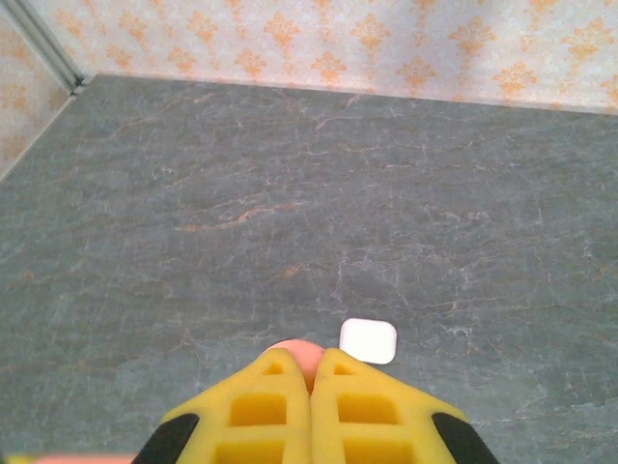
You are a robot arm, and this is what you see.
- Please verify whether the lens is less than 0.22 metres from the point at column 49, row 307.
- nope
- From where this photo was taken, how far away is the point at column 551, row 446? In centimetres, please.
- 34.2 centimetres
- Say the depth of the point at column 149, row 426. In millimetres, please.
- 397 millimetres
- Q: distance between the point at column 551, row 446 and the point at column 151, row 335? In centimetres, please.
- 43.3 centimetres
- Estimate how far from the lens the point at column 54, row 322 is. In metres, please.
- 0.480 metres
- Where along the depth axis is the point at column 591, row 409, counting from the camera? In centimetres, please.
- 35.3 centimetres
